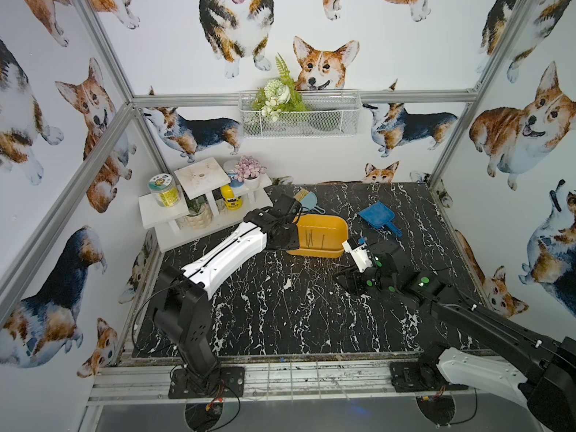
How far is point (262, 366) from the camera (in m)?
0.783
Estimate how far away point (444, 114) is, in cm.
103.0
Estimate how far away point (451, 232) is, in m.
1.134
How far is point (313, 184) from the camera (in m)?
1.265
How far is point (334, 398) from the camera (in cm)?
73.2
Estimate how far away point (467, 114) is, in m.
0.996
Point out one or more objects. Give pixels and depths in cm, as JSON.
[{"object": "white tiered shelf", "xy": [204, 204], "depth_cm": 105.1}, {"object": "blue plastic scoop", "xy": [379, 215], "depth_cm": 113.5}, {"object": "pink flowers in white pot", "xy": [248, 170], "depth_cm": 92.9}, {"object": "green lidded glass jar", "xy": [163, 186], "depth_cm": 90.2}, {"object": "small plant in woven pot", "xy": [199, 217], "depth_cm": 102.4}, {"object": "green white artificial plant", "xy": [277, 96], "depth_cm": 80.4}]
